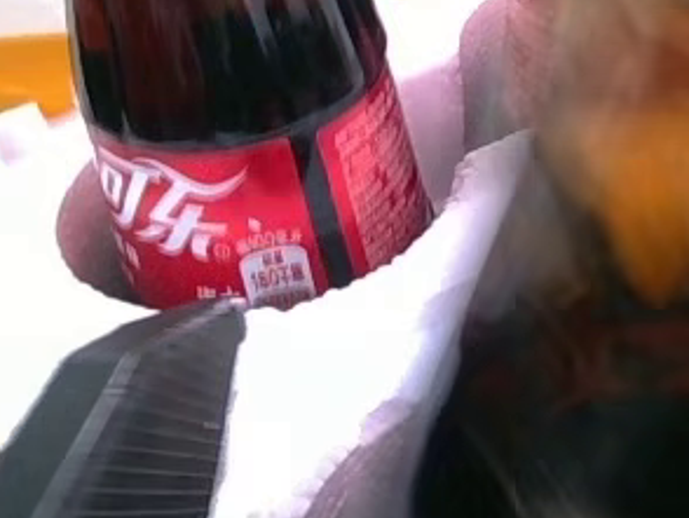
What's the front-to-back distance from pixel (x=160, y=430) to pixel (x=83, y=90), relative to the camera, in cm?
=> 6.8cm
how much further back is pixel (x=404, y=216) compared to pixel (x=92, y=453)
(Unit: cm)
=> 8.7cm
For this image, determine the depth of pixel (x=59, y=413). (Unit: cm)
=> 7.0cm
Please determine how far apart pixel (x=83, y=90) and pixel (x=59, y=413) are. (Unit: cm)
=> 8.5cm
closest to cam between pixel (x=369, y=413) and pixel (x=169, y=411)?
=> Pixel (x=169, y=411)
